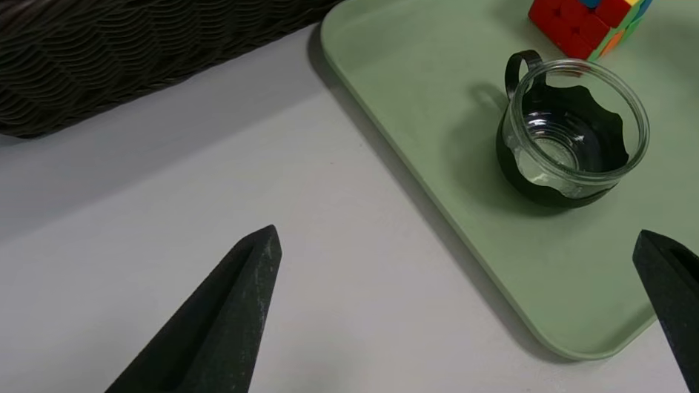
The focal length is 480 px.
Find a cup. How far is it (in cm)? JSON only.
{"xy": [572, 140], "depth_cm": 28.6}
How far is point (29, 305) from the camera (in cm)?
22.6
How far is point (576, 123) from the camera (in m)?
0.283
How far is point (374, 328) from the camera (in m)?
0.247
